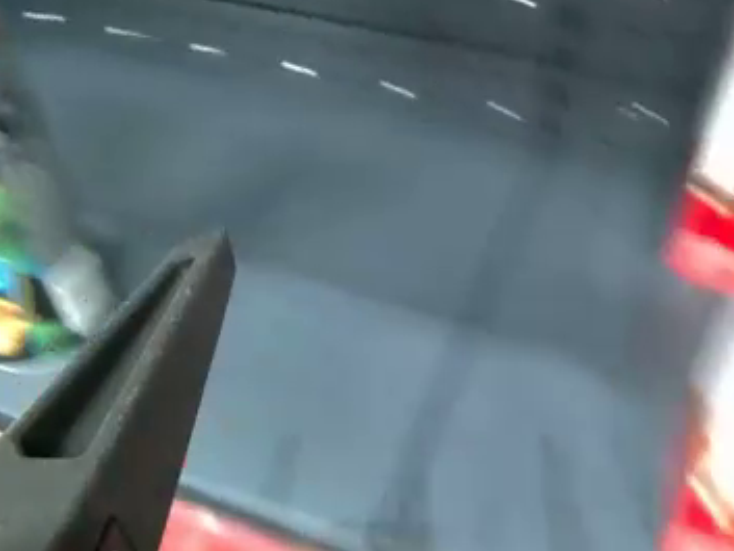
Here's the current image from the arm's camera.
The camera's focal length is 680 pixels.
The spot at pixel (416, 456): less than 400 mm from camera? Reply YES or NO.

YES

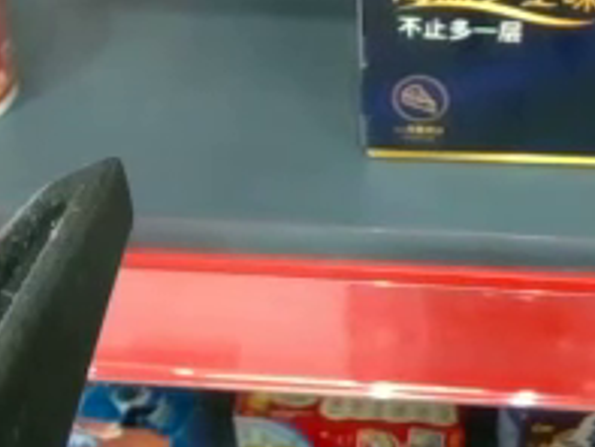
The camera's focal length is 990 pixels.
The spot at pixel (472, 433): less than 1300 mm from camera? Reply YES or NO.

YES

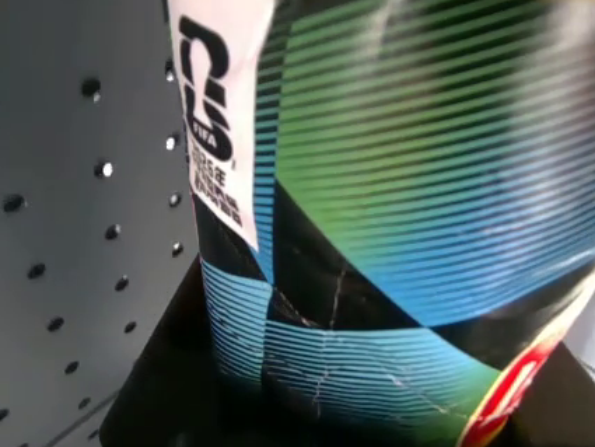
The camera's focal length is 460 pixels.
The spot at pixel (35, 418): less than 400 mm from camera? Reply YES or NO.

YES

